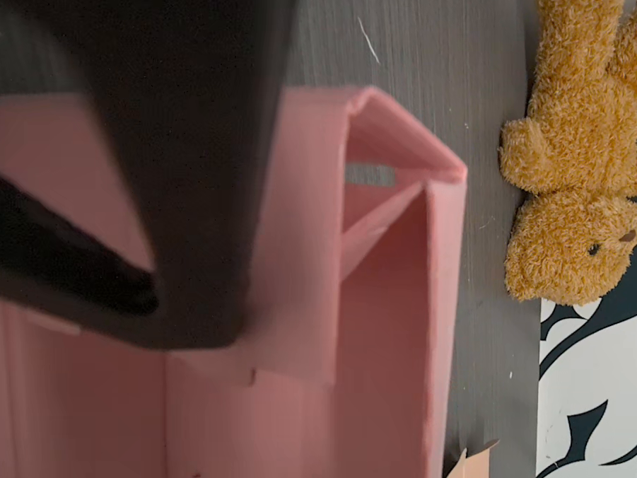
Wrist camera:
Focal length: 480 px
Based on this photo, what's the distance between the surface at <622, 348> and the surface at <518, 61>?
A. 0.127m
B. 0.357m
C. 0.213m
B

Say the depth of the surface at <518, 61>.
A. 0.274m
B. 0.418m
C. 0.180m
B

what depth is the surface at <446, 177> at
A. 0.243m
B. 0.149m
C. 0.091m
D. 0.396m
C

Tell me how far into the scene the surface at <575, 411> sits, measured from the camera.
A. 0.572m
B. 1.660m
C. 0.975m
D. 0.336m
A

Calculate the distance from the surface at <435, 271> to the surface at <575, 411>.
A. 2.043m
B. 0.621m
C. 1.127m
B

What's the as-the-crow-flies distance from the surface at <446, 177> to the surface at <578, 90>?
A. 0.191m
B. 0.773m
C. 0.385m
C

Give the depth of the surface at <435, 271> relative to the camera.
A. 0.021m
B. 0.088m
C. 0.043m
B

